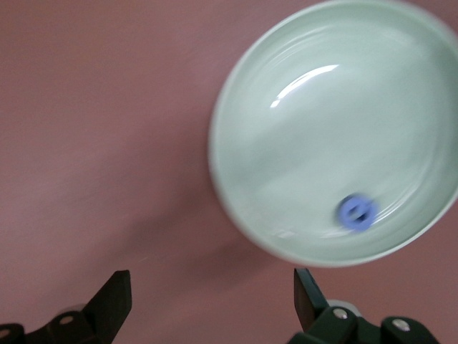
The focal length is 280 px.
The physical width of the blue round letter comes out to 3.2cm.
The mint green plate appears at a camera distance of 22.5cm.
Seen from the camera, the blue round letter lies at a depth of 23.2cm.
The real-world distance between the mint green plate near (286, 143) and the blue round letter near (358, 212) is approximately 8.4cm.
